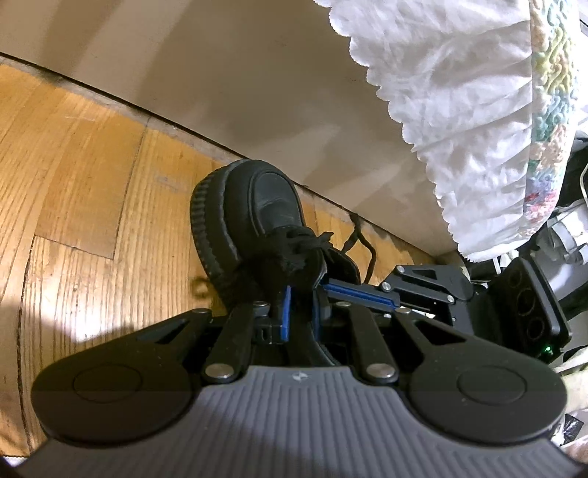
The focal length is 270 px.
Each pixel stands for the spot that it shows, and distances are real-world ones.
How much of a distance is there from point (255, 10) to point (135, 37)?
0.111 metres

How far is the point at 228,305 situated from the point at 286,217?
0.318 feet

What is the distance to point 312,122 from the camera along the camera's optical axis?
1.024 ft

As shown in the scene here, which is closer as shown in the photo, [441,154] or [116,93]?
[116,93]

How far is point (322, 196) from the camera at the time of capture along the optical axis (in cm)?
46.2

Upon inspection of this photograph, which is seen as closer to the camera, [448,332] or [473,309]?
[448,332]

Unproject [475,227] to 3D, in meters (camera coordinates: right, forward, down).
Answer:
(0.448, 0.583, 0.000)

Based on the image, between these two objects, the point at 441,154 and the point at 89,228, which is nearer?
the point at 89,228

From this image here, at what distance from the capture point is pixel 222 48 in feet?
0.675

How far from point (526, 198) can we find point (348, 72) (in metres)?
0.550

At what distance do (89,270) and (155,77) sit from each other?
188mm

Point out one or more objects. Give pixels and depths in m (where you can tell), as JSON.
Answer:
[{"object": "black shoe", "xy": [257, 199], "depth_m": 0.225}, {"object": "loose black lace", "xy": [372, 259]}]

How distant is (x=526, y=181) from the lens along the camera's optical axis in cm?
42.5

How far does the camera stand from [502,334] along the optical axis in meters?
0.171

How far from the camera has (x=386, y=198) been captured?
0.499 m

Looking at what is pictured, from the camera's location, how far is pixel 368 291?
0.182 m

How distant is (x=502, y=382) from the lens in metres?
0.045

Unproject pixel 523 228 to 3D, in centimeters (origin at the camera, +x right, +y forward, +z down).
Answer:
(71.1, 64.0, 0.3)
